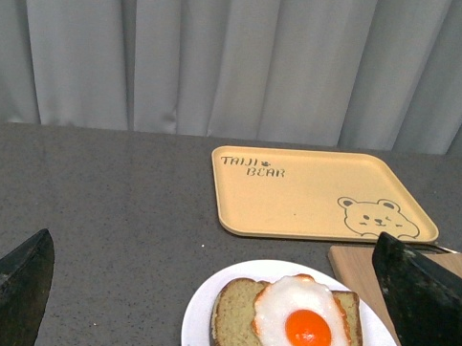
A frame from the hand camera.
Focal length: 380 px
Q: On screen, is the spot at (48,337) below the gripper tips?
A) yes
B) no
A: A
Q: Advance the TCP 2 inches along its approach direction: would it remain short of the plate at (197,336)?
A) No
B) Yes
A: B
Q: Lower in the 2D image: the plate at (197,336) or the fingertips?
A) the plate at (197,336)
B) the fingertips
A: A
